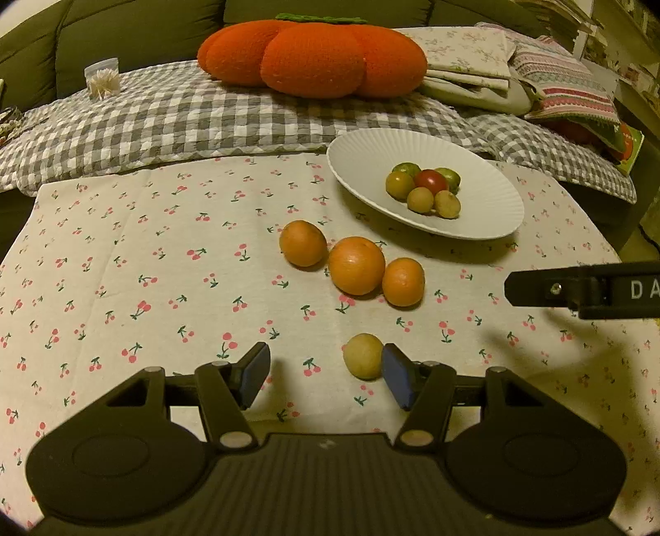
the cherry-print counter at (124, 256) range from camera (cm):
23
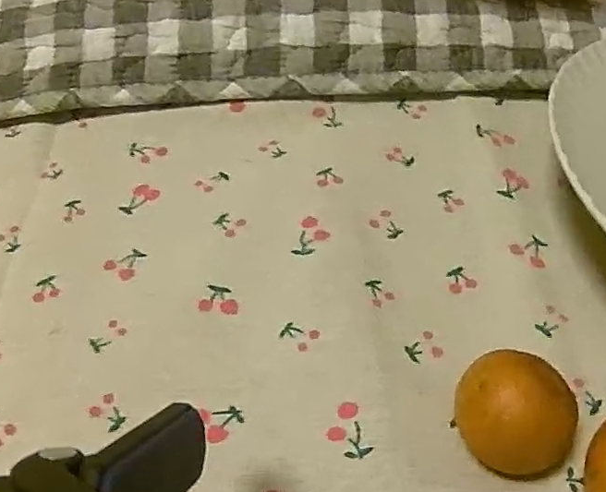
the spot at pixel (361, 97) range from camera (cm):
31
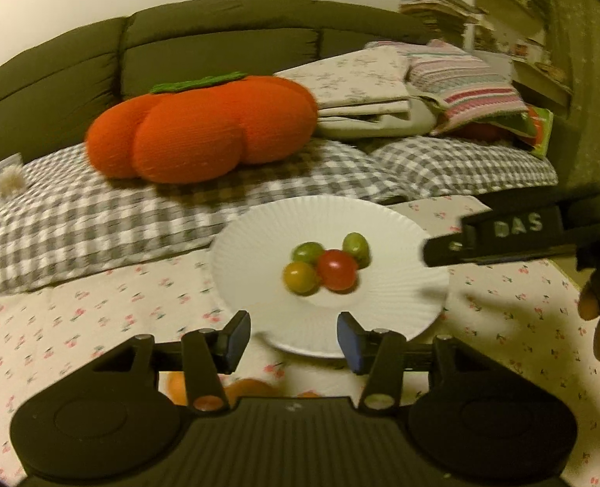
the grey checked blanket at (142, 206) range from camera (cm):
30
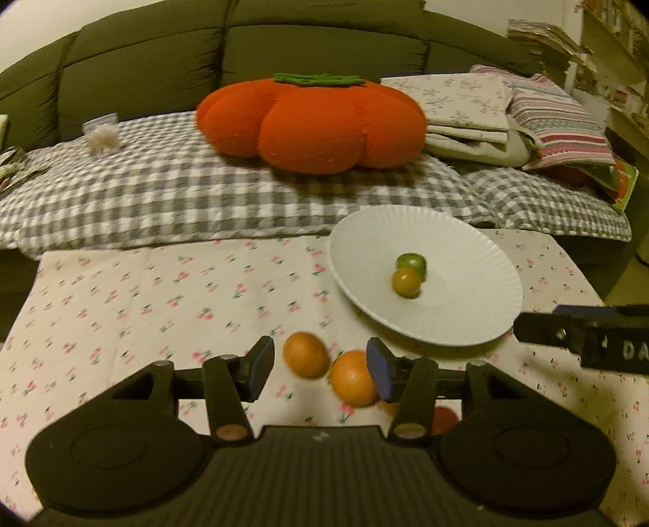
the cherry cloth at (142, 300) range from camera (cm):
28
